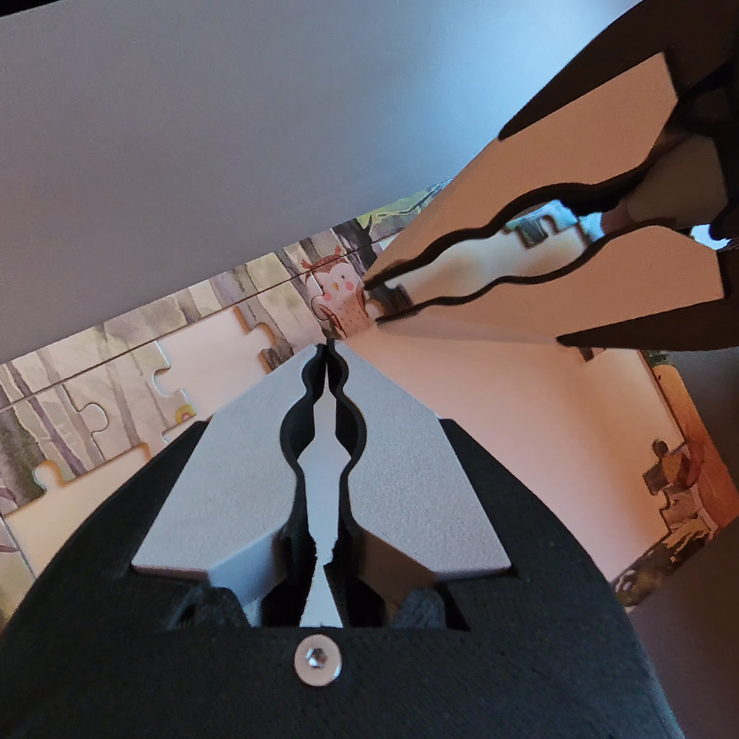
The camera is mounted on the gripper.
Input: Say the depth of the spot at (223, 284). Tell me briefly.
Output: Looks like 0.150 m.
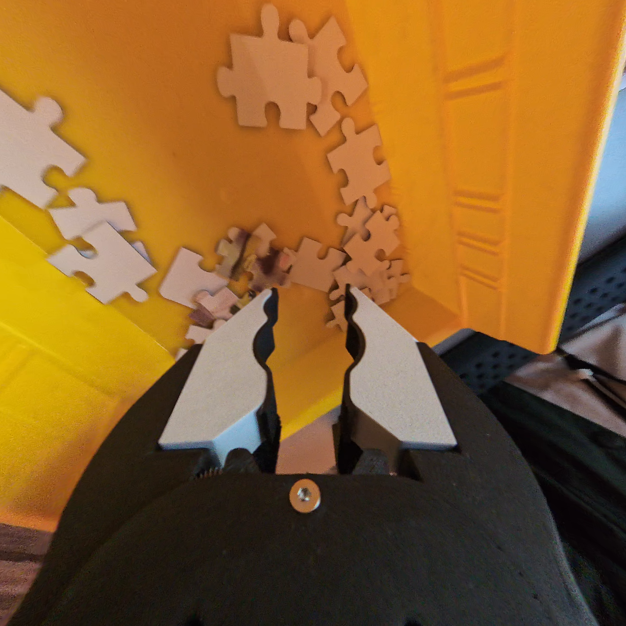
Input: Say the depth of the spot at (37, 486). Tell me briefly.
Output: Looks like 0.084 m.
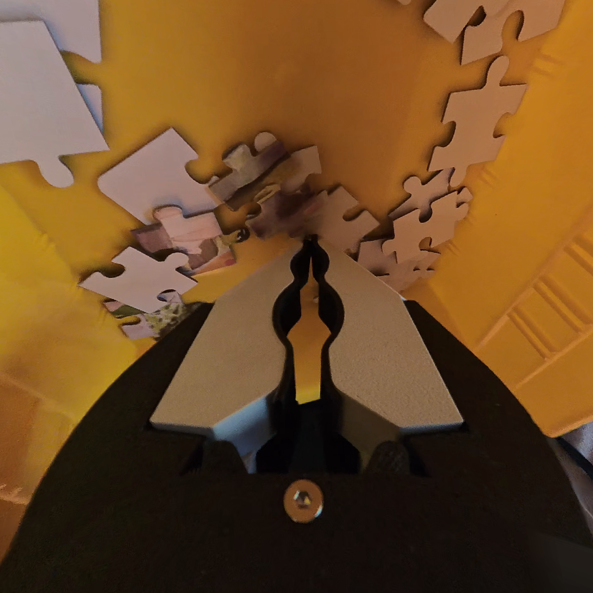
Input: Say the depth of the spot at (461, 232). Tell me briefly.
Output: Looks like 0.172 m.
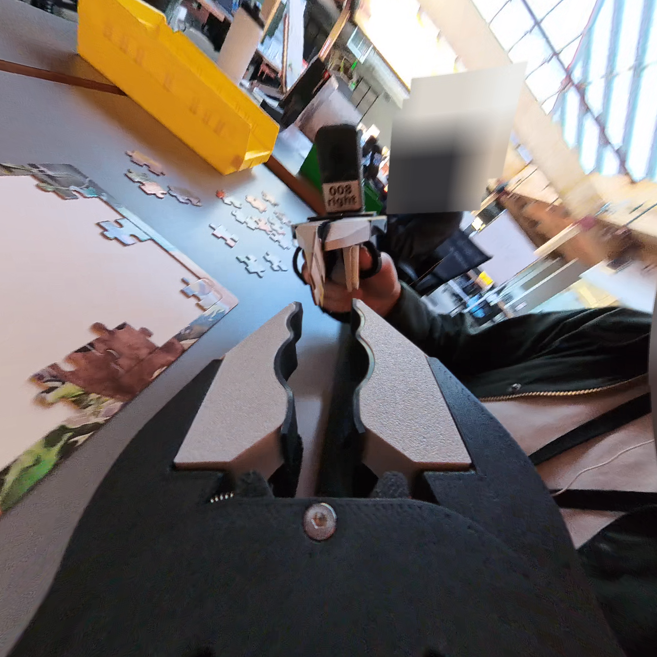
Input: Say the depth of the spot at (208, 31). Tell me briefly.
Output: Looks like 3.128 m.
